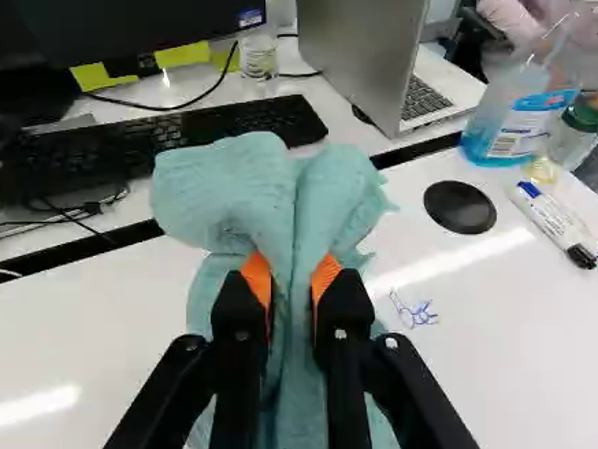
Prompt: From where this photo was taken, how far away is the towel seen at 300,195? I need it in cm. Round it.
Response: It's 15 centimetres away.

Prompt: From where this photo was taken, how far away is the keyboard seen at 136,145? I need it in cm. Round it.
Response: It's 44 centimetres away.

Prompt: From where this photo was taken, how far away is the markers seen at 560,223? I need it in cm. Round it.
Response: It's 40 centimetres away.

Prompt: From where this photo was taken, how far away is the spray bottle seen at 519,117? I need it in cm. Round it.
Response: It's 40 centimetres away.

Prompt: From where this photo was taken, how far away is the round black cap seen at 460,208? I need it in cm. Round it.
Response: It's 43 centimetres away.

